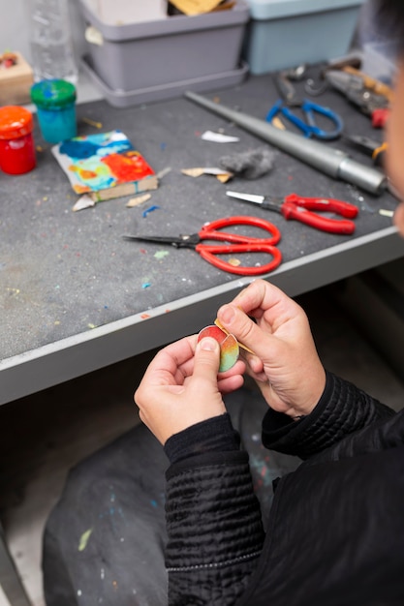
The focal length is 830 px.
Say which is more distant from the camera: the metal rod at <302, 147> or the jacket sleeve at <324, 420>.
The farther one is the metal rod.

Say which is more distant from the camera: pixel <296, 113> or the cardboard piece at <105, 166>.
The farther one is pixel <296, 113>.

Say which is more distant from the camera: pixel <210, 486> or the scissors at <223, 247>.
The farther one is the scissors at <223, 247>.

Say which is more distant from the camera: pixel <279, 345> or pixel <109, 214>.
The farther one is pixel <109, 214>.

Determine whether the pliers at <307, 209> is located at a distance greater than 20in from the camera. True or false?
true

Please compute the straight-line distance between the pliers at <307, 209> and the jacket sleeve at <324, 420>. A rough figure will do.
Close to 11in.

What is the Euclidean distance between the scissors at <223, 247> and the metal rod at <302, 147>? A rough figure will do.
It comes to 9in.

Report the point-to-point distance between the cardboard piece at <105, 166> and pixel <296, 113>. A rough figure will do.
The distance is about 13in.

